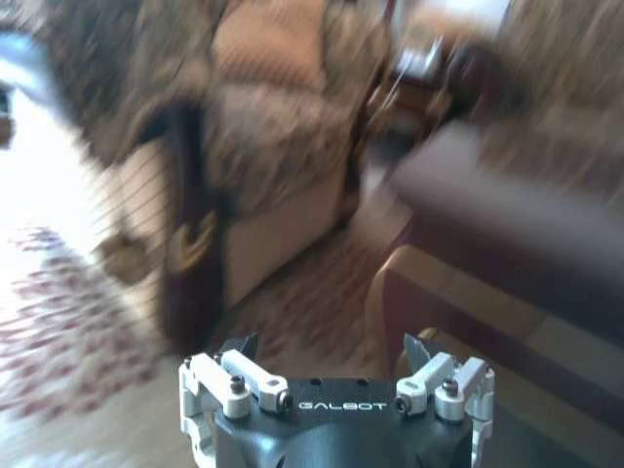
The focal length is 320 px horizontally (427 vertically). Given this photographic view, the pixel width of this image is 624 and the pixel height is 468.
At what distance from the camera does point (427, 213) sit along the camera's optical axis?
0.460 meters

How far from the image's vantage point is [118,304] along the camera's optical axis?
2.836 feet

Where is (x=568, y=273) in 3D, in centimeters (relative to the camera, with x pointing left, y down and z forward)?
(-30.4, 3.4, 37.8)

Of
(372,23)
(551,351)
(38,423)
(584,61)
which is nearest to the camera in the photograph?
(551,351)

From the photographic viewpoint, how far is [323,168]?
42.68 inches

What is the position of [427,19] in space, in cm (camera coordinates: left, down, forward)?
(-66.3, -96.6, 188.1)

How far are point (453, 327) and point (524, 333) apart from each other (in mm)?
98

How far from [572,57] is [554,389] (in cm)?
179.0

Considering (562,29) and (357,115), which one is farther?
(562,29)

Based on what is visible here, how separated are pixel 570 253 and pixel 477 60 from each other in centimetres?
126.1

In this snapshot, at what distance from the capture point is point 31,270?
89.2cm

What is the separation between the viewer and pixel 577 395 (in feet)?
1.397

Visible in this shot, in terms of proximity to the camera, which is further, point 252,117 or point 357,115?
point 357,115

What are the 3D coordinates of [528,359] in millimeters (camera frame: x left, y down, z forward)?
(-305, 133, 451)

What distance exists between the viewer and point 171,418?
27.11 inches

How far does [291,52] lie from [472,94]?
0.905 meters

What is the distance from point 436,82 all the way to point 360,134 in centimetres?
60.6

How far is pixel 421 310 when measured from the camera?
0.544 metres

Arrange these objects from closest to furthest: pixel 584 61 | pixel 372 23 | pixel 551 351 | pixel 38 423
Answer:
1. pixel 551 351
2. pixel 38 423
3. pixel 372 23
4. pixel 584 61

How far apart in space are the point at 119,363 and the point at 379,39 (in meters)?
1.093

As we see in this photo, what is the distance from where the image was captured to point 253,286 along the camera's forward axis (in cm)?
101.6

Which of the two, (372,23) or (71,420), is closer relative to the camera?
(71,420)

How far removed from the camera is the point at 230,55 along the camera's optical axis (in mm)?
1035
